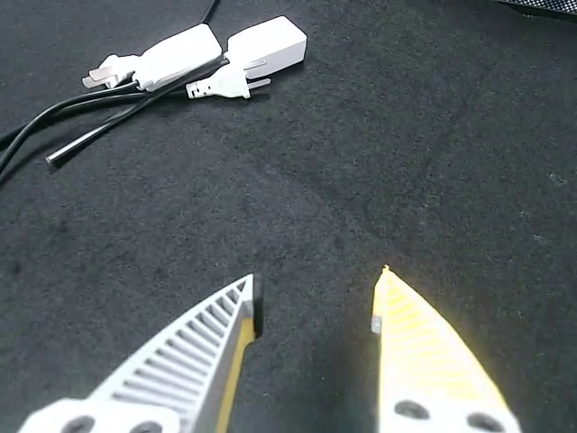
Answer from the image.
Question: I want to know how far the long adaptor at (162, 60) is from the camera.
[A] 403 millimetres
[B] 133 millimetres
[C] 232 millimetres
[D] 77 millimetres
Answer: C

Question: What depth would a depth sensor at the camera report for the point at (122, 154)?
[A] 337 millimetres
[B] 218 millimetres
Answer: B

Question: Say how far the long adaptor at (162, 60) is from the point at (306, 21).
[A] 219 millimetres
[B] 400 millimetres
[C] 66 millimetres
[D] 120 millimetres
Answer: D

Question: In terms of distance from the camera, does the point at (538, 68) exceed the square socket at (267, 41)?
[A] Yes
[B] No
Answer: A

Question: How far away from the viewer does the small plug at (226, 86) sit?
[A] 515 millimetres
[B] 243 millimetres
[C] 750 millimetres
[D] 353 millimetres
Answer: B

